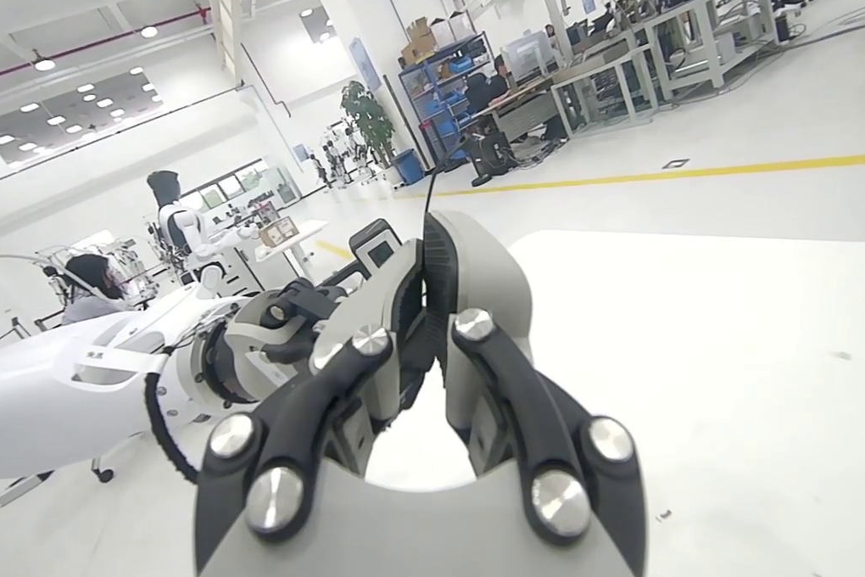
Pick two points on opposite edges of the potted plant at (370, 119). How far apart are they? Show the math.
Real size: about 122.4 cm
Opposite edges: (348, 85), (393, 153)
Size in pixels = sqrt((393 - 348)^2 + (153 - 85)^2) = 82 px
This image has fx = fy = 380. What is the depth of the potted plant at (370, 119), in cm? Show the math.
Distance from the camera = focal length * real size / size in pixels = 380 * 122.4 / 82 = 567.2 cm
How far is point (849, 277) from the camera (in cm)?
37.5
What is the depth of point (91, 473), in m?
2.320
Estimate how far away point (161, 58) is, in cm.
606.8
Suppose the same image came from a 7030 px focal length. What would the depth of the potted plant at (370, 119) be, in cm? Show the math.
Distance from the camera = focal length * real size / size in pixels = 7030 * 122.4 / 82 = 10493.6 cm
